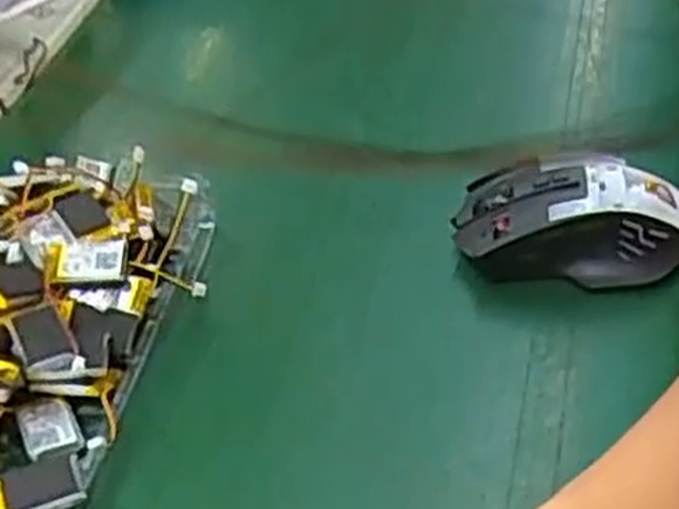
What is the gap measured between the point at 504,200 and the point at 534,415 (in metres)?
0.11

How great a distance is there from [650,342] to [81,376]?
242mm

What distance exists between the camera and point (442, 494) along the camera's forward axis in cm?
37.7

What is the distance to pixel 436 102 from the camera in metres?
1.24

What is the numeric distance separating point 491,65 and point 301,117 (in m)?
0.25

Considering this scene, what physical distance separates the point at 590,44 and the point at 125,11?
1.618 feet

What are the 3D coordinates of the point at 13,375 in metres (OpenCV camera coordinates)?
(-0.123, 0.049, 0.416)

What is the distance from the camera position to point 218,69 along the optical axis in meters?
1.03

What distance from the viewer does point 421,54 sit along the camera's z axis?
1.16 m

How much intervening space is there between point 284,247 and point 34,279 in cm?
12.4

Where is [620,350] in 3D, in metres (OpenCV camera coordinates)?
(0.125, 0.042, 0.419)

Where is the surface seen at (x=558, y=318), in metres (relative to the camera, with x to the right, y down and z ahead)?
(0.099, 0.029, 0.434)

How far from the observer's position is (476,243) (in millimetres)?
452

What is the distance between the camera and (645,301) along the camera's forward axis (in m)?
0.43

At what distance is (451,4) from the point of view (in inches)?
41.68

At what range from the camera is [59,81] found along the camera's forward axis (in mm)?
1016

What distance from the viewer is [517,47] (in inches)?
44.96
